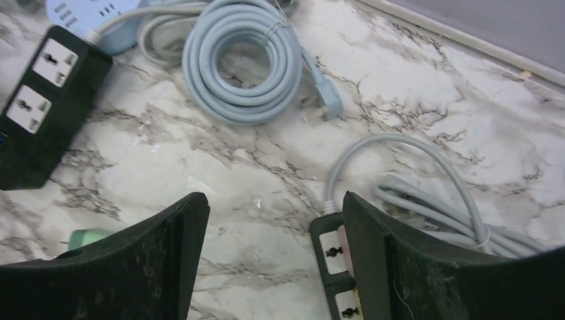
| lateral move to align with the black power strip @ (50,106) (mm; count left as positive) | 208 |
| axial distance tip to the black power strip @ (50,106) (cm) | 12.6 |
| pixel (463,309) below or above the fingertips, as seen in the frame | below |
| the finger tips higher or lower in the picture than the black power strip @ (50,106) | lower |
